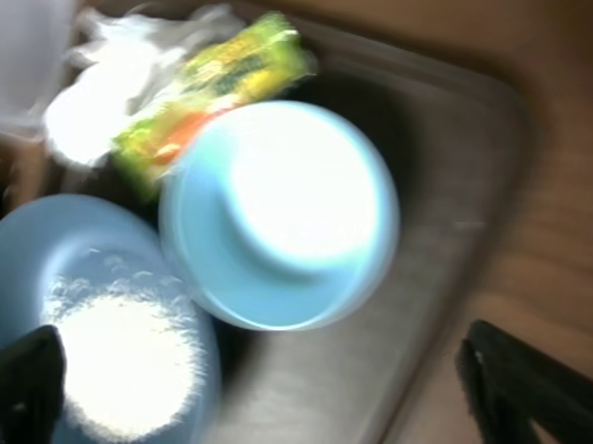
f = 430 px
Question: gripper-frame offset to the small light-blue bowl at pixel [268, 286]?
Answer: right by 8 millimetres, down by 84 millimetres and forward by 147 millimetres

